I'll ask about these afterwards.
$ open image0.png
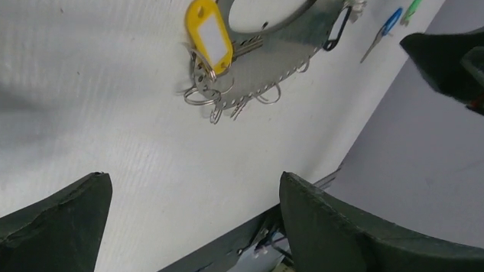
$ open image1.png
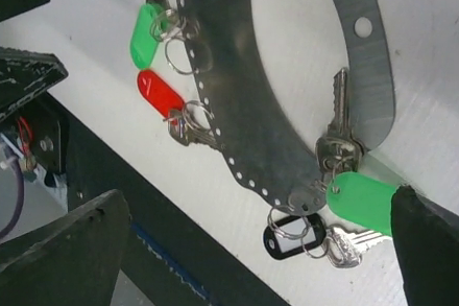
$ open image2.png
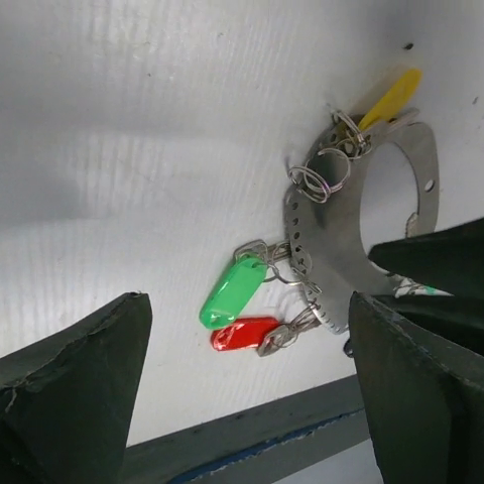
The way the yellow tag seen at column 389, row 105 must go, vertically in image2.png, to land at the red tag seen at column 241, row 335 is down.
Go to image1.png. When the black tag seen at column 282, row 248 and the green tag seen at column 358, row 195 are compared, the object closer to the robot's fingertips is the green tag.
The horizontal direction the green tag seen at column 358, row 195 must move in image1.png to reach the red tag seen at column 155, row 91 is left.
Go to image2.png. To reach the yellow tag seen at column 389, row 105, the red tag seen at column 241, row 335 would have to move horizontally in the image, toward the right.
